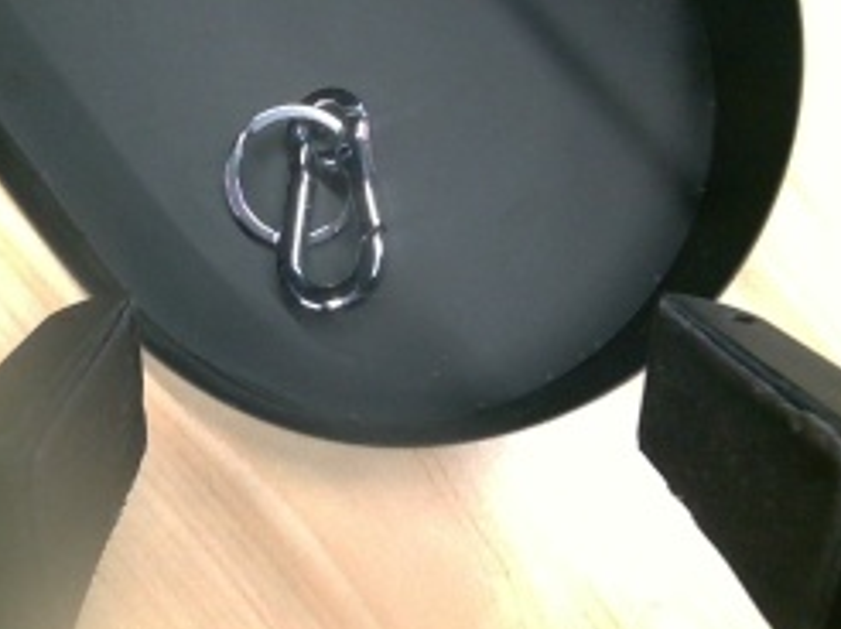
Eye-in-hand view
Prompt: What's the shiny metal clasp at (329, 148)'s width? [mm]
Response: Maybe 32 mm.

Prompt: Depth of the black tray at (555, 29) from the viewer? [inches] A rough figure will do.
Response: It's roughly 7 in from the lens.

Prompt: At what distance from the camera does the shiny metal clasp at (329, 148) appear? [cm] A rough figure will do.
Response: Roughly 17 cm from the viewpoint.

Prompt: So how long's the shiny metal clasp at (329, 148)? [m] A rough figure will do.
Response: Approximately 0.05 m.

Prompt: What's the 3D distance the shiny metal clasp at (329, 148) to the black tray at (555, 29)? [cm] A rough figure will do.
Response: Looks like 6 cm.

